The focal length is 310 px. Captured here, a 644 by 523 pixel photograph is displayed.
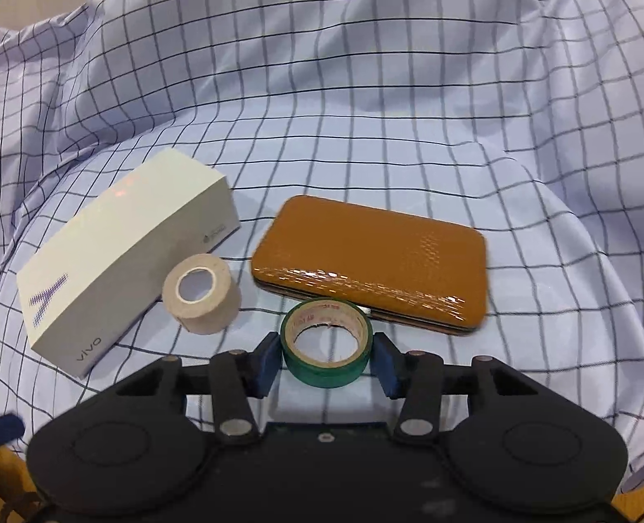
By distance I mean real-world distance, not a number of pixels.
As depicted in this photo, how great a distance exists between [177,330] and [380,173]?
20.9 cm

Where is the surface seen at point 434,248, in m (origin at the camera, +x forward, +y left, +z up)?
(0.187, -0.071, 0.009)

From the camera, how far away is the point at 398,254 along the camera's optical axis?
0.19m

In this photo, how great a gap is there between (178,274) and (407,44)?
30.8 cm

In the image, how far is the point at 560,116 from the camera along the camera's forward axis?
0.20 metres

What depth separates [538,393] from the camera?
60mm

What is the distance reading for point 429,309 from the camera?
164 millimetres

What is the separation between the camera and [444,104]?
0.29m

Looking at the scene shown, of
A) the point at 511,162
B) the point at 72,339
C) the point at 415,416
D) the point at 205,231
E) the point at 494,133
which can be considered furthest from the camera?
the point at 494,133

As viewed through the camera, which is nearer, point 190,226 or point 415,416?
point 415,416

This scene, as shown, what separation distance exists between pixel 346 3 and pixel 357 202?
0.753ft

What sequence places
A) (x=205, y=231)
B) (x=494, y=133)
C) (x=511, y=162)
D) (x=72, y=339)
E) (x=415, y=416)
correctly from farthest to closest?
(x=494, y=133)
(x=511, y=162)
(x=205, y=231)
(x=72, y=339)
(x=415, y=416)

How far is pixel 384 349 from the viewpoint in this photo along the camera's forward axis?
0.12 m

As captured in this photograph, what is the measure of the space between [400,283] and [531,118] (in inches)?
9.85

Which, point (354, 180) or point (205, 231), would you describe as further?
point (354, 180)

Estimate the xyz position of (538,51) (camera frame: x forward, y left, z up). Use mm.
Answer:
(208, -230, 227)

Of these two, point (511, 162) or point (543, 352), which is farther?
point (511, 162)

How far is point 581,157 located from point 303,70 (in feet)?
1.00

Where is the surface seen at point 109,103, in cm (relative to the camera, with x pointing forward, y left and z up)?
(29.6, 28.3, 21.0)

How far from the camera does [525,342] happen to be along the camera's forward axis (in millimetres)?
156

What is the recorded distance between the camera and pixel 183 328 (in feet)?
0.60

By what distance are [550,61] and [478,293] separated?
275 mm

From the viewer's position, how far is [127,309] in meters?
0.18
